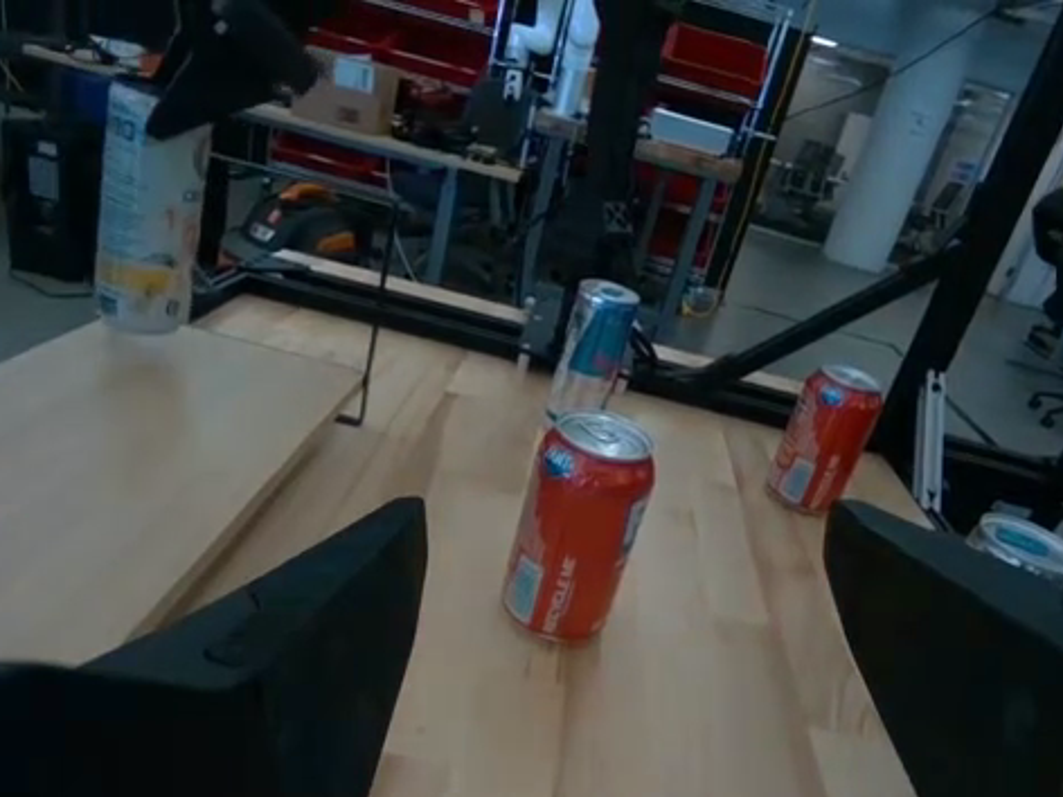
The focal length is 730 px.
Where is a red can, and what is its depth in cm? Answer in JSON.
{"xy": [836, 408], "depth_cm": 59.3}
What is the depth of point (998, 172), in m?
0.707
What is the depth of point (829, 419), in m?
0.599
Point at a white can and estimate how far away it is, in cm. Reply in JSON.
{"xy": [152, 187], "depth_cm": 44.3}
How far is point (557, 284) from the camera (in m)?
0.767
